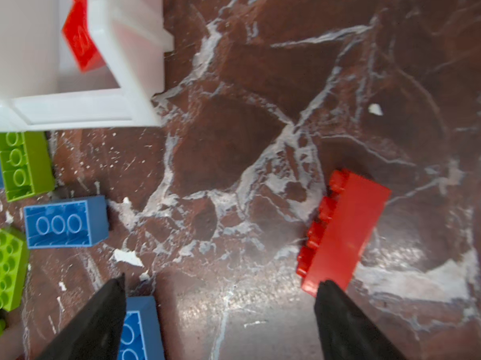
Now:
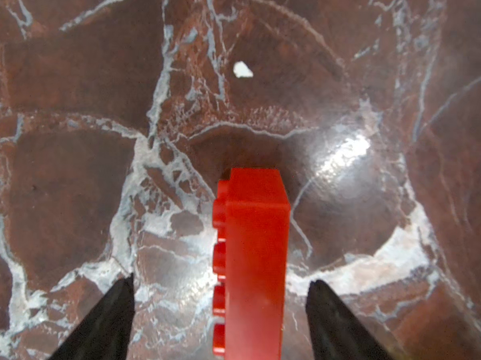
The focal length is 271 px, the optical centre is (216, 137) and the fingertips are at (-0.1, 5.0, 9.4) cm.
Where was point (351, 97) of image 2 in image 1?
[445, 154]
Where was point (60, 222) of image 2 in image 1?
[212, 156]
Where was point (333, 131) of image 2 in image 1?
[424, 172]
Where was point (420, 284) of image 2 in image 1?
[455, 312]
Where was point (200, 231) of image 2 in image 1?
[302, 200]
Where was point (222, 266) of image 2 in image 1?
[329, 216]
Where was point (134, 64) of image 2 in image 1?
[306, 80]
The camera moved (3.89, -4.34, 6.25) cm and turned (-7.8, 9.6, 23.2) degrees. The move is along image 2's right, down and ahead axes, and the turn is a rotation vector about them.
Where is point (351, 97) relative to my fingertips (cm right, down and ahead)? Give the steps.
In image 1: (445, 154)
Lens distortion: small, but non-square pixels can throw off triangulation
Depth ~ 10.1 cm
Right of the camera = (x - centre x) * depth / focal length = (351 - 216) * 10.1 / 271 = 5.0 cm
Down from the camera = (y - centre y) * depth / focal length = (97 - 137) * 10.1 / 271 = -1.5 cm
From the fingertips = (right, down, depth) - fingertips = (5.0, -1.5, 10.1) - (-0.1, 5.0, 9.4) = (5.1, -6.5, 0.7) cm
Between the fingers? no
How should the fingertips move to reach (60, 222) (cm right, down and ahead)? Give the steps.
In image 1: (212, 156)
Lens distortion: small
Corrected for the turn = (212, 156) rotated by (7.8, -9.6, -23.2) degrees = (168, 129)
Parallax in x = 168 - 60 = 108 px
Pixels from centre = 168 - 216 = -48 px
Depth = (focal length * move right - pixels from centre * move ahead) / parallax = (271 * 3.89 - (-48) * 6.25) / 108 = (1054.19 - (-300)) / 108 = 1354.19 / 108 = 12.5 cm
Right of the camera ~ -7.2 cm
Down from the camera ~ 3.7 cm
From the fingertips = (right, down, depth) - fingertips = (-7.2, 3.7, 12.5) - (-0.1, 5.0, 9.4) = (-7.1, -1.3, 3.1) cm
Between the fingers? no
